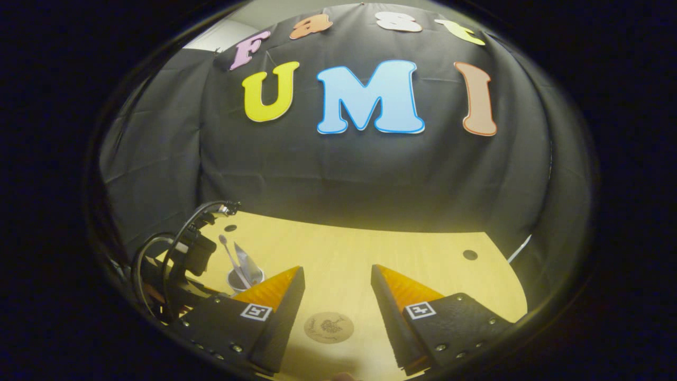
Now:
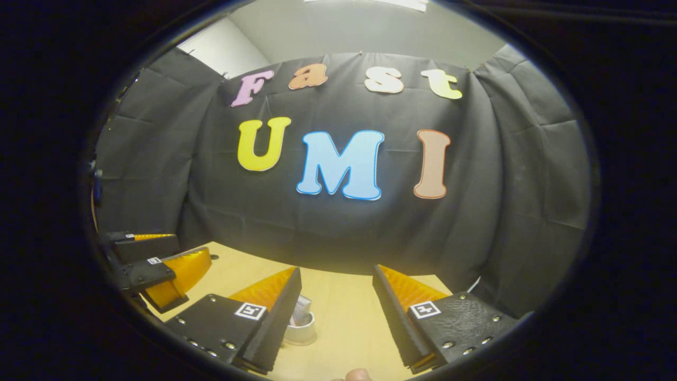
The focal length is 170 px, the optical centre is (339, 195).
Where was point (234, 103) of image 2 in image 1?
[232, 67]
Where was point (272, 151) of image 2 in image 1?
[282, 96]
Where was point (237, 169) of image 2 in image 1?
[246, 125]
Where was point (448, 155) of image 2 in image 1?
[492, 92]
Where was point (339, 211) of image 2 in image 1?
[374, 150]
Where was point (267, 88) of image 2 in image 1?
[266, 45]
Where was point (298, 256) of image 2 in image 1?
[328, 211]
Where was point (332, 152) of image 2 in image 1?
[355, 83]
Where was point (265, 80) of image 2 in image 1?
[262, 40]
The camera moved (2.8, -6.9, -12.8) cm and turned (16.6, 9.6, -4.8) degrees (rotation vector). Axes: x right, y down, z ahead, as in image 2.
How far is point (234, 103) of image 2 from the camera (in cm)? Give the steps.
In image 1: (232, 67)
Lens distortion: too large to triangulate
Depth ≈ 80.6 cm
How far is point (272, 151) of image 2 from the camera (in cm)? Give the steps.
In image 1: (282, 96)
Lens distortion: too large to triangulate
Depth ≈ 78.8 cm
